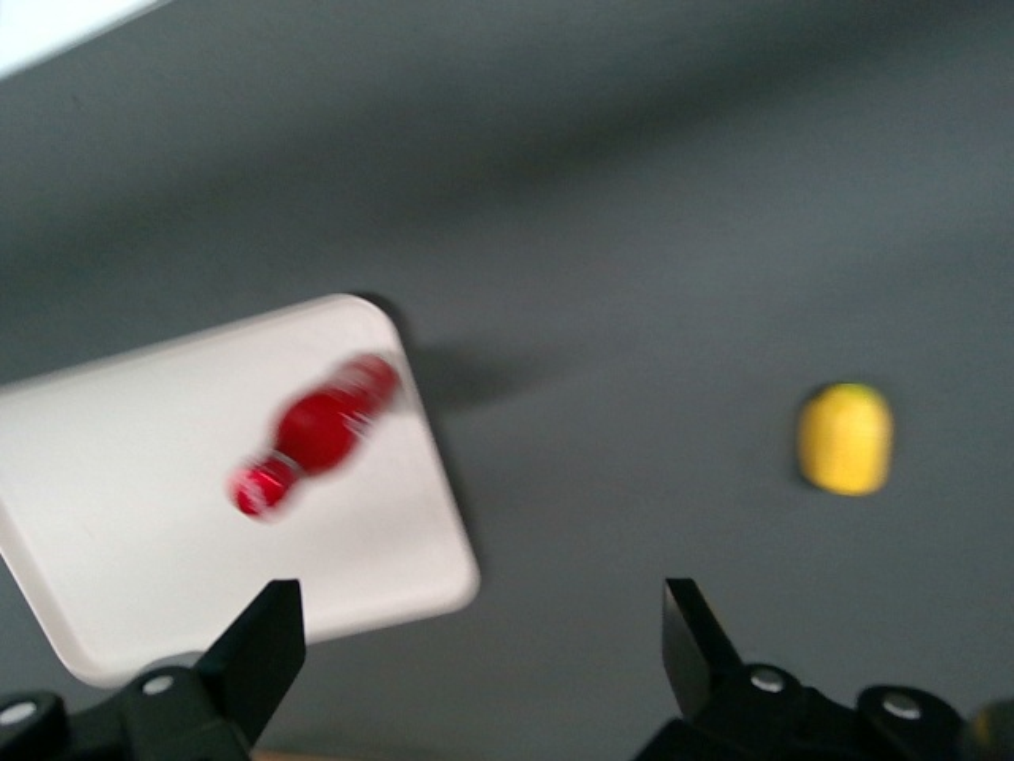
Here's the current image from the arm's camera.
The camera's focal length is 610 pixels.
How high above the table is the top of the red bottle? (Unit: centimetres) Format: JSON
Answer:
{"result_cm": 17.7}
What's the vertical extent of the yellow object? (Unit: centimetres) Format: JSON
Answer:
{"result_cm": 4.4}
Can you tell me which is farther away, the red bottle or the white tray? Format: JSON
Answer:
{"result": "white tray"}
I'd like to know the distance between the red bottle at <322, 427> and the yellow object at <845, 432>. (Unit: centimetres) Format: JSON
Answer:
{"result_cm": 34.3}
